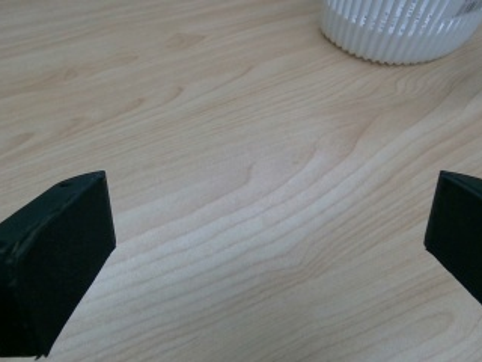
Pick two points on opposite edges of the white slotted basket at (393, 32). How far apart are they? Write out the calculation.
Physical size ≈ 12.3 cm
Opposite edges: (324, 32), (472, 32)
Size in the image = 472 - 324 = 148 px
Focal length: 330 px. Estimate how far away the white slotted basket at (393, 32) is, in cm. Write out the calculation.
Distance = focal length × physical size / size in the image = 330 × 12.3 / 148 = 27.4 cm
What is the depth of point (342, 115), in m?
0.25
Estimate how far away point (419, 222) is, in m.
0.20
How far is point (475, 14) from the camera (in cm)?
25.8
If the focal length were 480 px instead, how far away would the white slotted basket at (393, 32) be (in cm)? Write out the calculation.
Distance = focal length × physical size / size in the image = 480 × 12.3 / 148 = 39.9 cm
